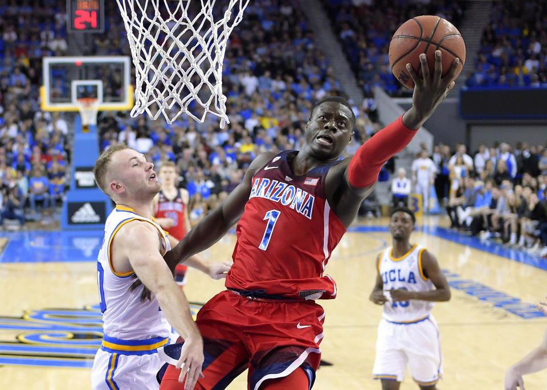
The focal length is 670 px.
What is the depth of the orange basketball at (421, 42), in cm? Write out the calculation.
Endpoints: (388, 52), (465, 52)
Physical size ~ 30.9 cm
Apparent size = 465 - 388 = 77 px
Distance from the camera = focal length * physical size / apparent size = 670 * 30.9 / 77 = 268.9 cm
